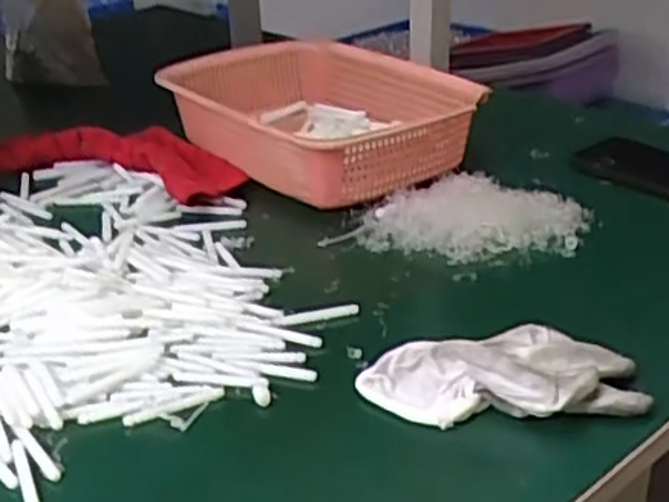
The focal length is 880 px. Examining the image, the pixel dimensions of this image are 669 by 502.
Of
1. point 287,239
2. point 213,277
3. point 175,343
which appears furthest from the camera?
point 287,239

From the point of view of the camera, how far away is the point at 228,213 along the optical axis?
28.79 inches

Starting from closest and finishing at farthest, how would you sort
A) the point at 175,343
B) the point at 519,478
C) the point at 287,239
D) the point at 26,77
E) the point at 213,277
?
the point at 519,478, the point at 175,343, the point at 213,277, the point at 287,239, the point at 26,77

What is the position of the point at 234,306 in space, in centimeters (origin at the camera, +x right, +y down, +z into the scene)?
(-6.7, 3.7, 59.2)

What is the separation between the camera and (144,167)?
79.2 centimetres

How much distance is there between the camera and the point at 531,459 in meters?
0.459

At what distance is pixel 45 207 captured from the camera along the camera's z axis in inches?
30.16

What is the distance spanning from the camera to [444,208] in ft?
2.183

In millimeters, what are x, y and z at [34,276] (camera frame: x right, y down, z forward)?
(-213, 18, 629)

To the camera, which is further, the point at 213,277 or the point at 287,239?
the point at 287,239

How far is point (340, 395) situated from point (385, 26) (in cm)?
159.1

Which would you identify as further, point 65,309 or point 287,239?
point 287,239

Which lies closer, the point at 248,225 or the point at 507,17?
the point at 248,225

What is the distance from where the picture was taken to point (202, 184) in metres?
0.749

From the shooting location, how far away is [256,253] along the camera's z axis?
2.220 feet

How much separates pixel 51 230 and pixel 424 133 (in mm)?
313

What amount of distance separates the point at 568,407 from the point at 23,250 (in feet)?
1.378

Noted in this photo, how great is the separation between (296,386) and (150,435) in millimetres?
89

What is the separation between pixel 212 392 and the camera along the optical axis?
519 mm

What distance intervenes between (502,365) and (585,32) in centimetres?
138.9

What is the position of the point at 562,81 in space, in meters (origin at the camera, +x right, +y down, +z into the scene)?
(0.442, -0.328, 1.696)

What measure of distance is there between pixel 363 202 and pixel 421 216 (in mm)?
74

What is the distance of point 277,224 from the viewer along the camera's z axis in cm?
70.7
